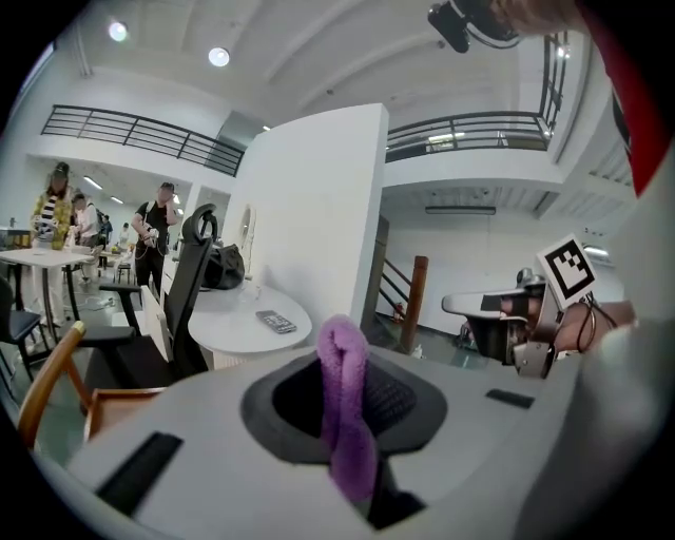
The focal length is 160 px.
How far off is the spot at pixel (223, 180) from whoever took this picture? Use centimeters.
approx. 273.1 centimeters
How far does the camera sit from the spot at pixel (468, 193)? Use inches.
approx. 75.8 inches
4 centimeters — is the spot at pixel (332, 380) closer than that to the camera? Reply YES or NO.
NO
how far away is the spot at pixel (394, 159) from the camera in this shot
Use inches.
approx. 84.2 inches
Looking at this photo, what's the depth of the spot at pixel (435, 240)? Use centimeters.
approx. 264.9 centimeters
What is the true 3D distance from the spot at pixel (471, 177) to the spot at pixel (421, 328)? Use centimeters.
approx. 256.9 centimeters
